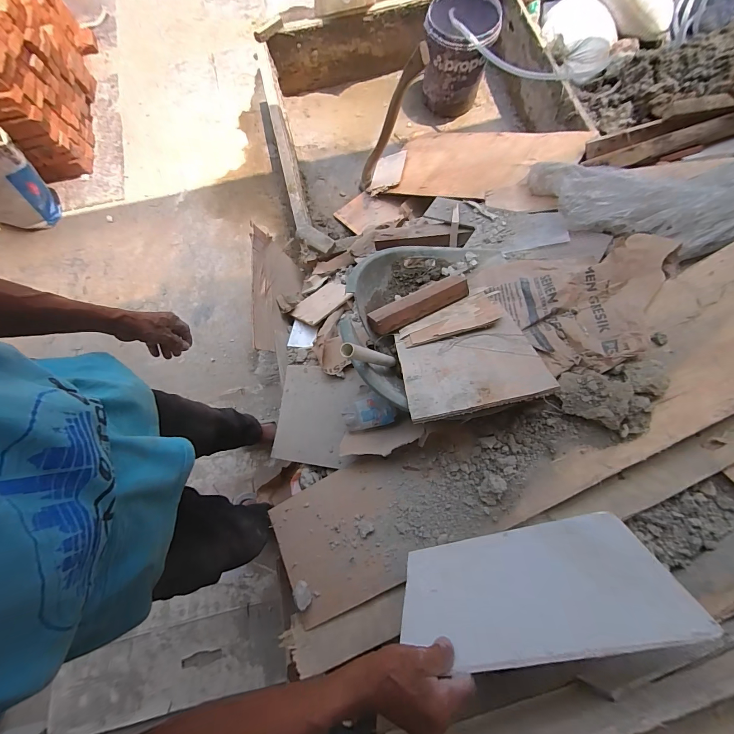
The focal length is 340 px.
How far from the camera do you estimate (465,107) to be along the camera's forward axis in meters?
1.615

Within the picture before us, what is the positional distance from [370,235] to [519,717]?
114.1cm

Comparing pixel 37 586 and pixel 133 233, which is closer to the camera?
pixel 37 586

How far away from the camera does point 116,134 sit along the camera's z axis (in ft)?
5.700

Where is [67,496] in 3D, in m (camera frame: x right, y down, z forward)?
(-0.241, 0.104, 0.275)

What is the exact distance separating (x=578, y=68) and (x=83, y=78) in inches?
95.19

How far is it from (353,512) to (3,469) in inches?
23.89

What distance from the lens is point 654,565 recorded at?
0.420 m

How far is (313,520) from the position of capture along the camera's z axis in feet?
2.506

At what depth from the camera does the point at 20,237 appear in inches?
61.99

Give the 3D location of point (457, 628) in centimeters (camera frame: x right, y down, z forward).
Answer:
(11.3, 32.7, 43.5)

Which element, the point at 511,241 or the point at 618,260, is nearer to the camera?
the point at 618,260

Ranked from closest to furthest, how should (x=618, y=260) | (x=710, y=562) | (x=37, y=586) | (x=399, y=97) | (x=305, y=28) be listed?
(x=37, y=586), (x=710, y=562), (x=618, y=260), (x=399, y=97), (x=305, y=28)

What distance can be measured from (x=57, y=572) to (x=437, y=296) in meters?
0.705

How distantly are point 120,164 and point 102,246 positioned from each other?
472 millimetres

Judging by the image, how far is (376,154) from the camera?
4.511 ft

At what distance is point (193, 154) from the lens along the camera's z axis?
1.728 meters

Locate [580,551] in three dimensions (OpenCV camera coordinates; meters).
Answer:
(0.295, 0.253, 0.475)

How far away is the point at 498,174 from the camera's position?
4.239 feet

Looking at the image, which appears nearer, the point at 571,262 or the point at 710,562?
the point at 710,562

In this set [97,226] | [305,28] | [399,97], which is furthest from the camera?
[97,226]

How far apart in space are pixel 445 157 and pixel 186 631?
6.618ft

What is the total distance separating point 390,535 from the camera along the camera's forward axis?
0.701 m
